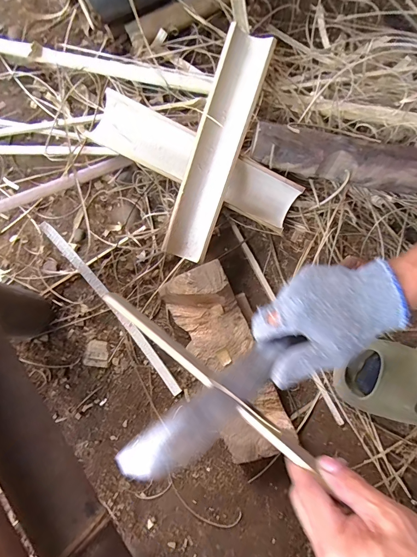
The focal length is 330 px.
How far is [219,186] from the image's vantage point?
501 mm

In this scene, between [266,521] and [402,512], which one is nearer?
[402,512]

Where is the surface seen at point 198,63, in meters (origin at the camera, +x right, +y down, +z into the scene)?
(-0.019, -0.403, 0.611)

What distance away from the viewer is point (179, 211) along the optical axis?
507 mm

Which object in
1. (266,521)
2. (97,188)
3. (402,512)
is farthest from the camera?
(97,188)

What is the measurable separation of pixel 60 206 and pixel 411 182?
0.576 m

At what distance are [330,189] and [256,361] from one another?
375 millimetres

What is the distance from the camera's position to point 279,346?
326 millimetres

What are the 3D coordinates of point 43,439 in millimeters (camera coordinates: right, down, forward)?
(-164, 159, 323)

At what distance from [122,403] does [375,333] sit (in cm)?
39.8

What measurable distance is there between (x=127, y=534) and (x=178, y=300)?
359mm

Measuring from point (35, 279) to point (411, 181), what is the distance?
0.625 metres

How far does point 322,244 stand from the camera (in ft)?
1.808

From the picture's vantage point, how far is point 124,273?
0.551 metres

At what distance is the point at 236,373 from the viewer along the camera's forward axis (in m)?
0.312

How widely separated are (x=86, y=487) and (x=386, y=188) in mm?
575

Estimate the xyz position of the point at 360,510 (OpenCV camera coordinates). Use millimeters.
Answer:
(108, 166, 233)

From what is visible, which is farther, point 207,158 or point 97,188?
point 97,188

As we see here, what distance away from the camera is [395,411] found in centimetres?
47.5

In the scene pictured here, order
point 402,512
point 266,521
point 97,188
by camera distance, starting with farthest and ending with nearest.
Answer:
point 97,188
point 266,521
point 402,512

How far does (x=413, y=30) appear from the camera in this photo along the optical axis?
0.606m

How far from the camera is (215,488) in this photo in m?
0.502

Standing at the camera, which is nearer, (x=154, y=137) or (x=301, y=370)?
(x=301, y=370)
